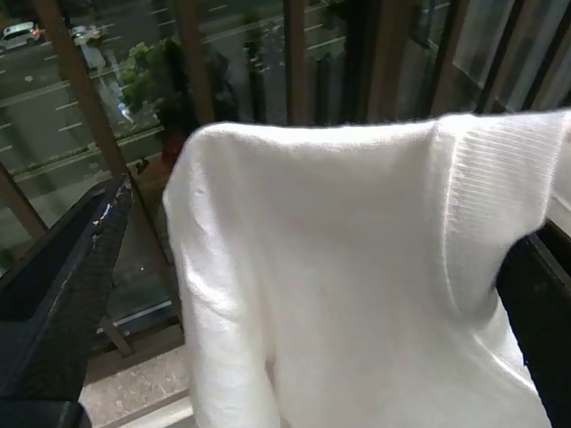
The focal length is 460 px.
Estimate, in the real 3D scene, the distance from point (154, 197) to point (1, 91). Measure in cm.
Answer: 26.3 cm
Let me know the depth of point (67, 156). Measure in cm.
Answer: 58.3 cm
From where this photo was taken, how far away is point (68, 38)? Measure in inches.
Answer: 18.9 in
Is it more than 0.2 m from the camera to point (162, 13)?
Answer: yep
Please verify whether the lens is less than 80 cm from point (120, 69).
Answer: yep
